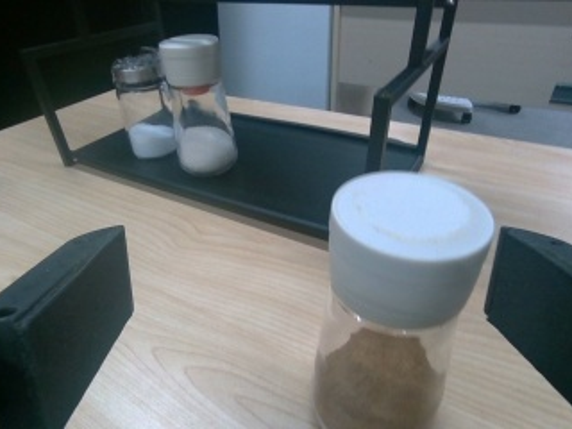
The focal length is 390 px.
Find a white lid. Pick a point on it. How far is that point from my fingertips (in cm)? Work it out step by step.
Where the fingertips would meet: at (303, 237), depth ≈ 11.2 cm
White lid: at (412, 226), depth ≈ 12.4 cm
Forward = object depth - fingertip depth = 12.4 - 11.2 = 1.2 cm
Right of the fingertips ≈ 3.6 cm
Down from the fingertips ≈ -0.3 cm
Straight-line distance = √(forward² + right² + down²) = √(1.2² + 3.6² + (-0.3)²) = 3.8 cm
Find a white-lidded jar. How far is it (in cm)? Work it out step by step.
Position in the image: (190, 52)
Opposite edges: (187, 36), (211, 174)
Apparent span = √((211 - 187)² + (174 - 36)²) = 140 px
True span ≈ 14.1 cm
Depth = focal length · true span / apparent span = 390 · 14.1 / 140 = 39.3 cm
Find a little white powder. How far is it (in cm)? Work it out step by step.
Position in the image: (206, 147)
Opposite edges: (179, 151), (235, 151)
Apparent span = 235 - 179 = 56 px
True span ≈ 6.1 cm
Depth = focal length · true span / apparent span = 390 · 6.1 / 56 = 42.5 cm
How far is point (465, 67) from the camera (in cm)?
148.0
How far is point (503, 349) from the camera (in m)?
0.245
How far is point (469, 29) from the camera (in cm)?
141.3
